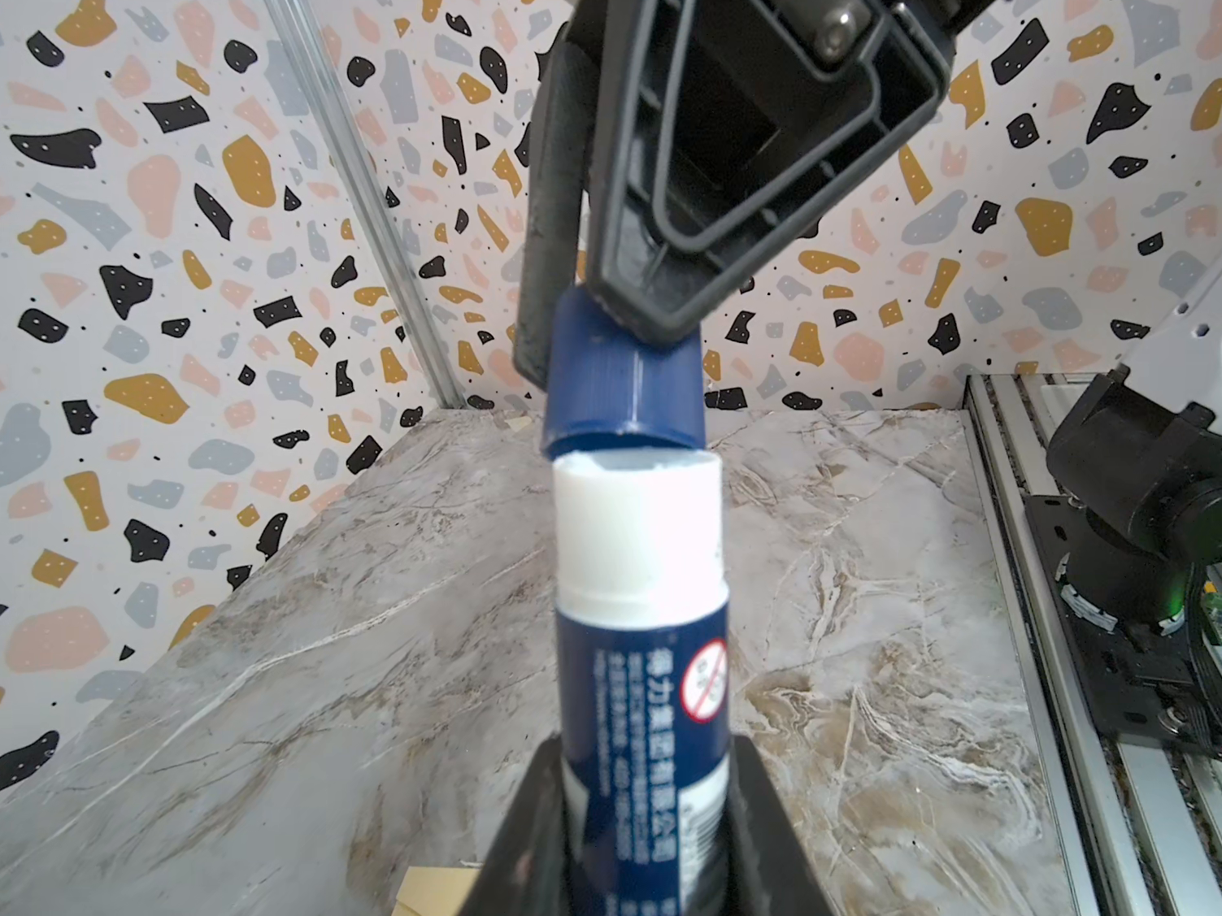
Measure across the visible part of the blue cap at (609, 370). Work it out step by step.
Actual size ≈ 2.4 cm
Edges: (548, 374), (701, 365)
Size in pixels = sqrt((701 - 548)^2 + (374 - 365)^2) = 153 px
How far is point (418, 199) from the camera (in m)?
0.710
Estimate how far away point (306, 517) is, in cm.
66.1
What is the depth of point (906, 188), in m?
0.550
